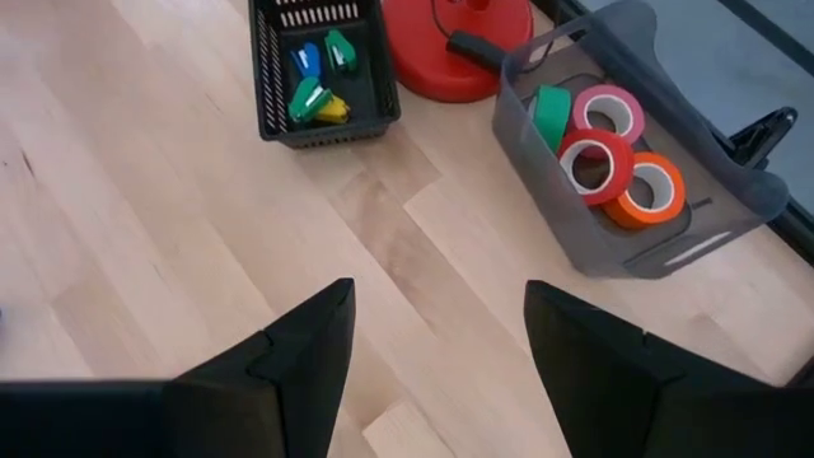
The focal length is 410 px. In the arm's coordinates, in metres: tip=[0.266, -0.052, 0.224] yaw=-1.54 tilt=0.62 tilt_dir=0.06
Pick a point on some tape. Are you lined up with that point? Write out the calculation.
Tape: pixel (594, 140)
Where the gripper would land if lowered straight down: (423, 323)
Gap right in the image ≈ 0.135 m
Gap up in the image ≈ 0.141 m
Image right, in the arm's axes = (cos(yaw), sin(yaw)) = (cos(-1.54), sin(-1.54)) = (0.031, -1.000)
Image up, in the arm's axes = (-sin(yaw), cos(yaw)) = (1.000, 0.031)
Move = gap right * image right + gap up * image up = 0.135 * (0.031, -1.000) + 0.141 * (1.000, 0.031) = (0.145, -0.131) m
Target = tip + move = (0.266, -0.052) + (0.145, -0.131) = (0.411, -0.183) m
Length of the move = sqrt(0.145^2 + (-0.131)^2) = 0.195 m
Lined up (within 0.02 m)? 0.195 >= 0.02, so no
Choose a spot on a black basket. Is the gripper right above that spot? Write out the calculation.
Black basket: pixel (293, 23)
Where the gripper would land if lowered straight down: (423, 323)
Gap right in the image ≈ -0.125 m
Gap up in the image ≈ 0.281 m
Image right, in the arm's axes = (cos(yaw), sin(yaw)) = (cos(-1.54), sin(-1.54)) = (0.031, -1.000)
Image up, in the arm's axes = (-sin(yaw), cos(yaw)) = (1.000, 0.031)
Move = gap right * image right + gap up * image up = -0.125 * (0.031, -1.000) + 0.281 * (1.000, 0.031) = (0.277, 0.134) m
Target = tip + move = (0.266, -0.052) + (0.277, 0.134) = (0.543, 0.082) m
Length of the move = sqrt(0.277^2 + 0.134^2) = 0.308 m
Lined up (within 0.02 m)? 0.308 >= 0.02, so no
